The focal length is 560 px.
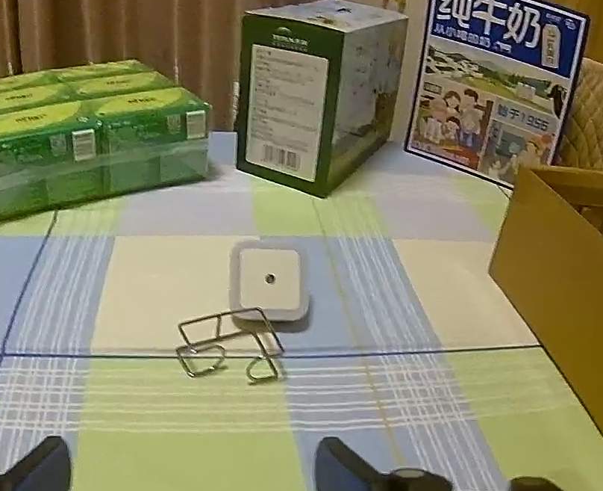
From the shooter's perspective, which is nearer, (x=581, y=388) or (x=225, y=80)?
(x=581, y=388)

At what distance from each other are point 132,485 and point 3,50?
143.2 cm

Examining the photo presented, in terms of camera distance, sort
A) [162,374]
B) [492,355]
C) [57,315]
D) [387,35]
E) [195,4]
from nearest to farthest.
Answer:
[162,374]
[57,315]
[492,355]
[387,35]
[195,4]

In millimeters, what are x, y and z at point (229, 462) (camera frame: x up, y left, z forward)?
(-138, 44, 335)

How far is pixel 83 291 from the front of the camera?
45.8cm

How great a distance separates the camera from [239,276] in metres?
0.444

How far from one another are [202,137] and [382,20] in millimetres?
287

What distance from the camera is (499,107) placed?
738 mm

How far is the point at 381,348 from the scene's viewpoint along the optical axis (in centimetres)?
45.4

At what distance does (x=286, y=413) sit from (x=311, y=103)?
361mm

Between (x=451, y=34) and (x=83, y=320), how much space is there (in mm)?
607

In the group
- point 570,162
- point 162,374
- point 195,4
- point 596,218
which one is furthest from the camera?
point 195,4

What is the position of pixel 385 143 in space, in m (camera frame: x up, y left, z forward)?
(0.157, -0.132, 0.848)

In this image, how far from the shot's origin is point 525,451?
0.379 meters

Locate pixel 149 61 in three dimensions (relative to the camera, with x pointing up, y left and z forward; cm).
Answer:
(52.7, 40.7, 147.2)

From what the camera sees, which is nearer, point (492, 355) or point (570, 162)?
point (492, 355)

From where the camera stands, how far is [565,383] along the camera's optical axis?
1.476 feet

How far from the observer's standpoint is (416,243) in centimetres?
60.8

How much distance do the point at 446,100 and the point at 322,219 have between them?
0.302 m

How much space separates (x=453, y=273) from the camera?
22.41 inches

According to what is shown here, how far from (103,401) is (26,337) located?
9.6 centimetres

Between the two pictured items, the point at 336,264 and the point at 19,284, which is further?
the point at 336,264

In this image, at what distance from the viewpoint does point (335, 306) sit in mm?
494
